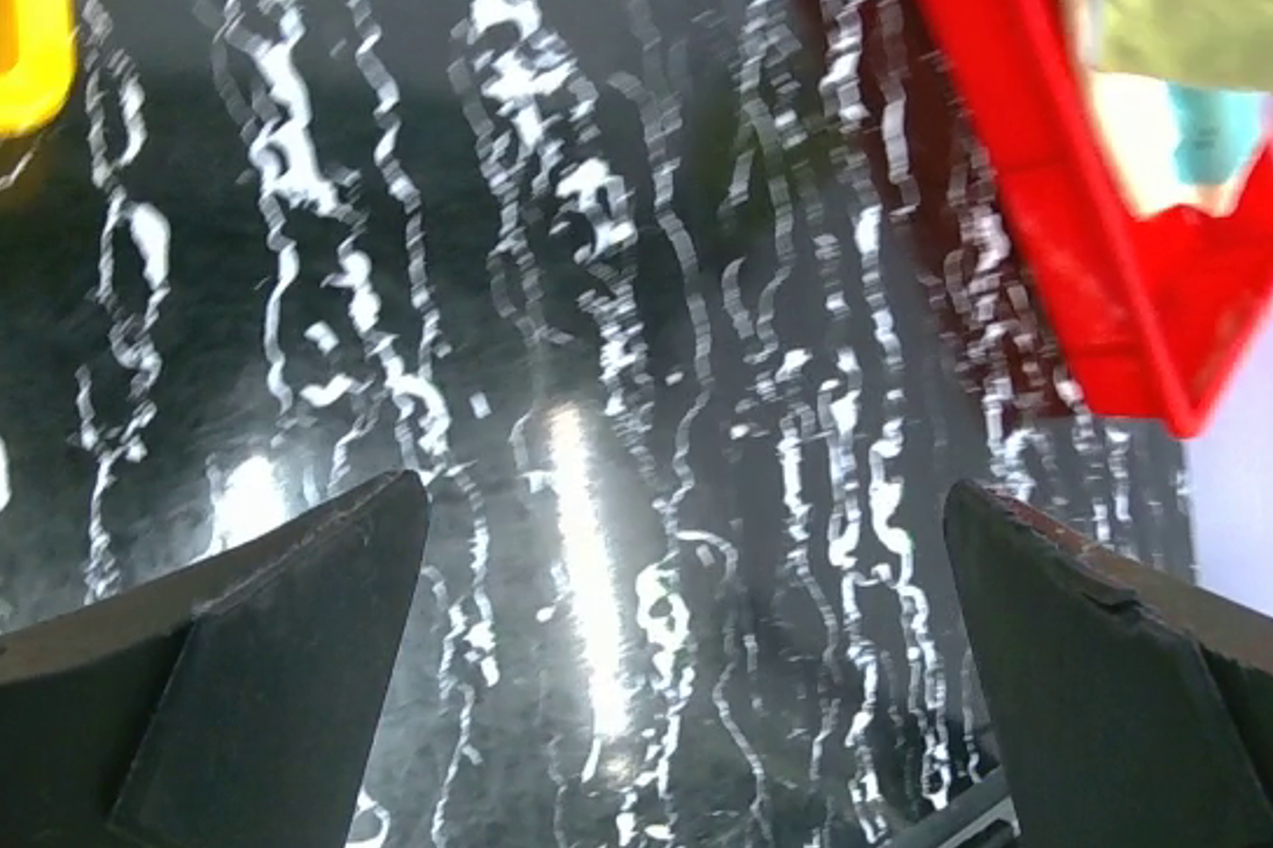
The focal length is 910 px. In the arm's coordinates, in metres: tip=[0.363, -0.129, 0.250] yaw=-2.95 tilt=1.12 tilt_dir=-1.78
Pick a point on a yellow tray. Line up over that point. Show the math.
Yellow tray: pixel (8, 33)
Spot straight below the gripper: (284, 484)
Error right in the image ≈ -0.094 m
Error up in the image ≈ 0.121 m
Image right, in the arm's axes = (cos(yaw), sin(yaw)) = (cos(-2.95), sin(-2.95)) = (-0.982, -0.190)
Image up, in the arm's axes = (-sin(yaw), cos(yaw)) = (0.190, -0.982)
Move = error right × image right + error up × image up = -0.094 × (-0.982, -0.190) + 0.121 × (0.190, -0.982) = (0.115, -0.101) m
Target = tip + move = (0.363, -0.129) + (0.115, -0.101) = (0.478, -0.230) m
Length of the move = √(0.115² + (-0.101)²) = 0.153 m
Lined up before moving (within 0.02 m)? 0.153 ≥ 0.02, so no
